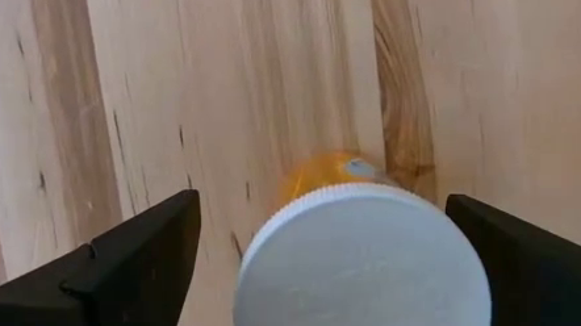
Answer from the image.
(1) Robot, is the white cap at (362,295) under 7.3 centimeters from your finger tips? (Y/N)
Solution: Y
